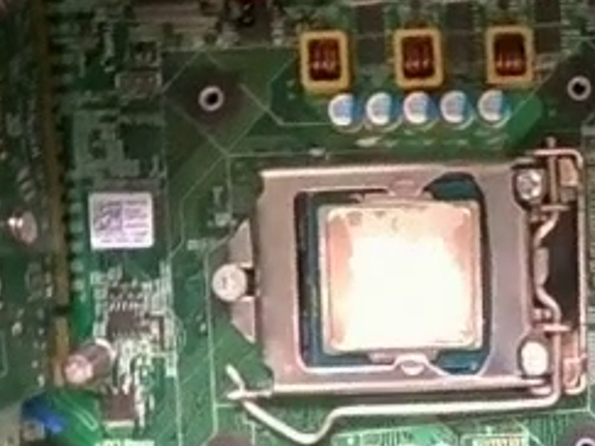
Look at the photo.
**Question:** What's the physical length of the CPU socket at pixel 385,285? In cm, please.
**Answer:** Roughly 7.3 cm

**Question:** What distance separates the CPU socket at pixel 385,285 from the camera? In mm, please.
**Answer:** Roughly 195 mm

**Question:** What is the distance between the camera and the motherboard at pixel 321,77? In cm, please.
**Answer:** Roughly 19.4 cm

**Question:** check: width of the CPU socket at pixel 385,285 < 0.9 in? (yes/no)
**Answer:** No

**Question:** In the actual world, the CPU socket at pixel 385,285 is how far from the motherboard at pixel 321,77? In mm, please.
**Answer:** Roughly 43 mm

